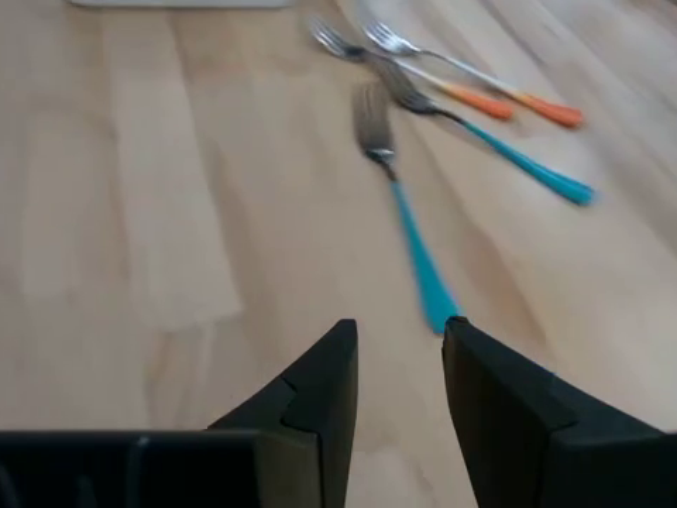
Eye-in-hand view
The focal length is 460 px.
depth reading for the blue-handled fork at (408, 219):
26 cm
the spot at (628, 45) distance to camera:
41 cm
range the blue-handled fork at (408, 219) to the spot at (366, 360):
9 cm
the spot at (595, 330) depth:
23 cm
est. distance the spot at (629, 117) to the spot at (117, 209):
37 cm
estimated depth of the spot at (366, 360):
21 cm
